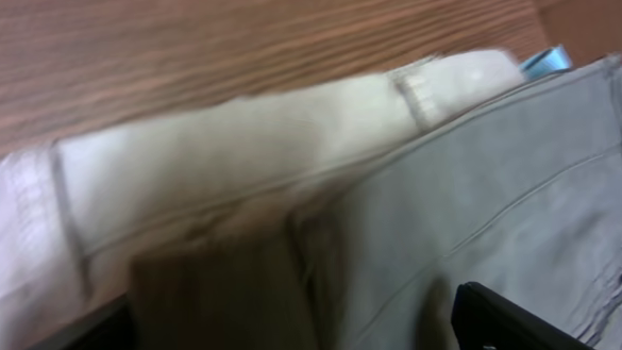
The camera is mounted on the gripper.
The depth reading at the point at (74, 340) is 6.1 centimeters.
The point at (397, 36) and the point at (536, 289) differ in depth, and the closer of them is the point at (536, 289).
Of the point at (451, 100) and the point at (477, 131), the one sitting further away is the point at (451, 100).
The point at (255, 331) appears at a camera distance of 9.3 centimeters.
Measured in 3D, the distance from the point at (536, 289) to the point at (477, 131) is 6.2 centimeters.
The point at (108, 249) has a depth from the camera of 9.8 centimeters.
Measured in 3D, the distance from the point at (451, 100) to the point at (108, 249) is 14.8 centimeters.
